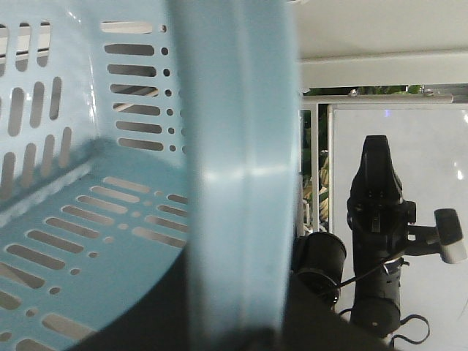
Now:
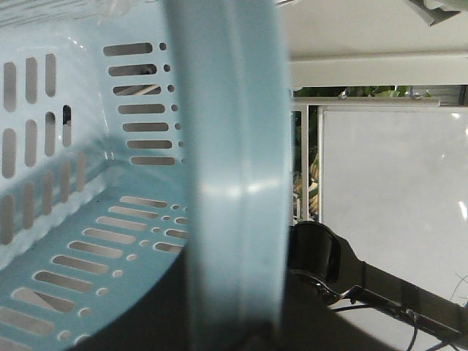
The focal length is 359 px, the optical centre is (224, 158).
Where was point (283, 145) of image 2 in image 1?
moved
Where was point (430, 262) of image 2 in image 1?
[445, 264]
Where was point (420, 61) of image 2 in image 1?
[431, 60]
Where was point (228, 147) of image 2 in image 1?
moved
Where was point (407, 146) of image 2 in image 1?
[420, 145]
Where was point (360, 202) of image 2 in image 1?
hidden
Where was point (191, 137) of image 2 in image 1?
moved
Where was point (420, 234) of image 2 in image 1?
hidden
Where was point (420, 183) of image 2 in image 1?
[433, 182]
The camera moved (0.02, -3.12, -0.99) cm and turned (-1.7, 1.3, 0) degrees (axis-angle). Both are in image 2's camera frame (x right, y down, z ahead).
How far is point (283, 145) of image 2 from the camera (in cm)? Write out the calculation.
Same point in image 1: it moved, so can't triangulate
Estimated depth ≈ 6.4 cm
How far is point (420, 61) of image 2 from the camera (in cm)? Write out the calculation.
Same point in image 1: (431, 60)
Lens distortion: small
Corrected for the turn = (431, 60) rotated by (1.7, -1.3, 0) degrees = (422, 50)
Shift in y = 50 - 61 = -11 px
Pixels from centre = 50 - 158 = -108 px
Depth = (focal length × move down - pixels from centre × move ahead) / shift = (359 × (-3.12) - (-108) × (-0.99)) / (-11) = (-1120.08 - 106.92) / (-11) = -1227 / (-11) = 111.5 cm
